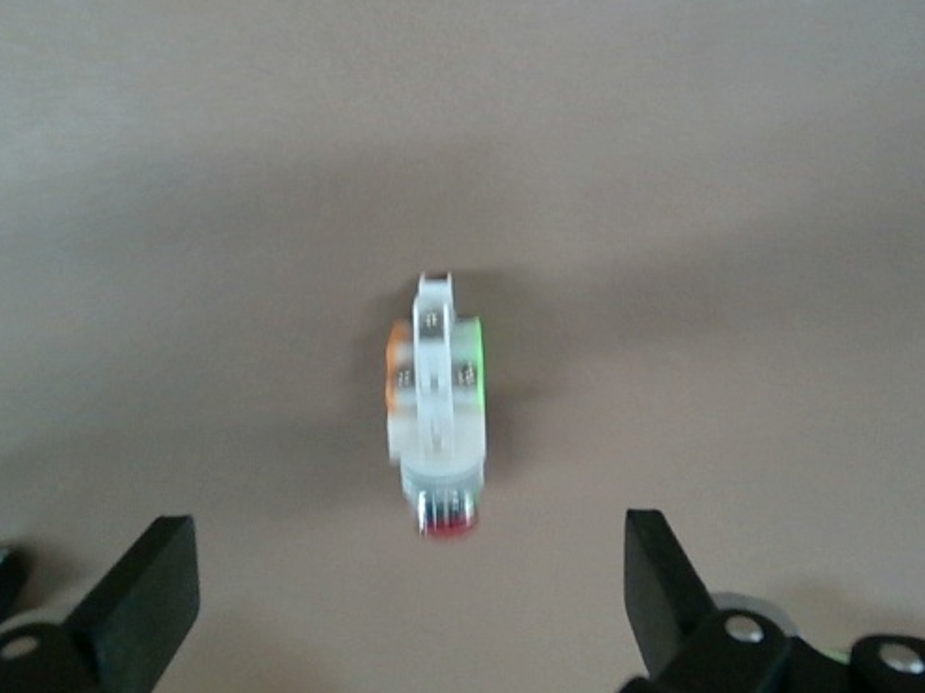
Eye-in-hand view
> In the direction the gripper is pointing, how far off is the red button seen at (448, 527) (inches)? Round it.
3
